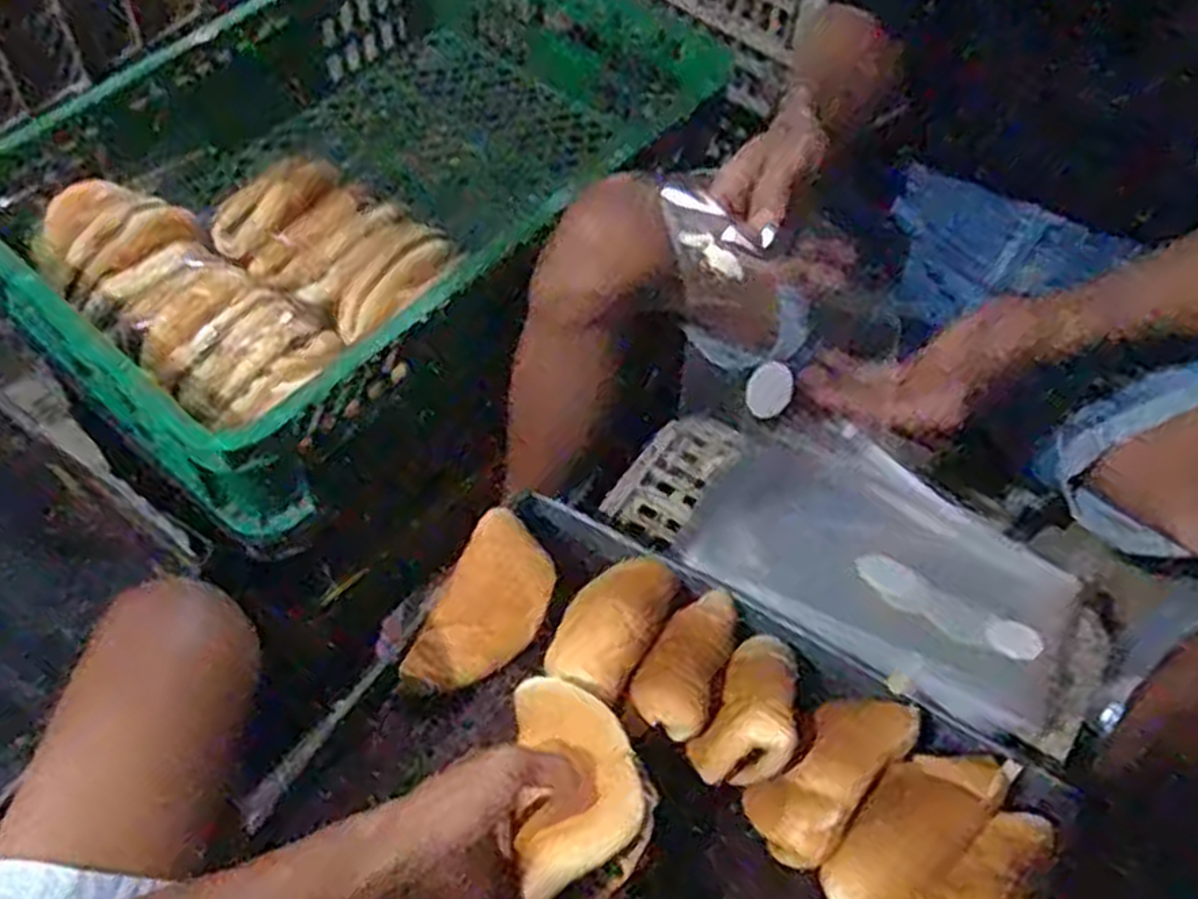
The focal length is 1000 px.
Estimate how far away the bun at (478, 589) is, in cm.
75.2
